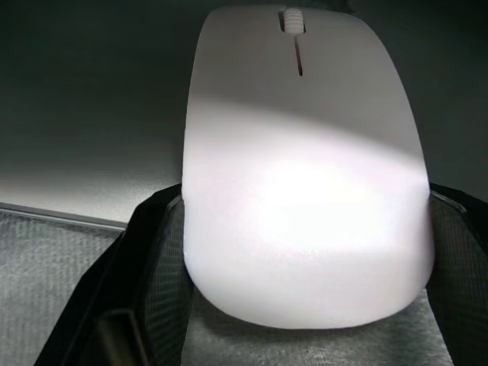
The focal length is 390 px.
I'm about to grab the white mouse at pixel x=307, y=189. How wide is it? Approximately 5.4 cm.
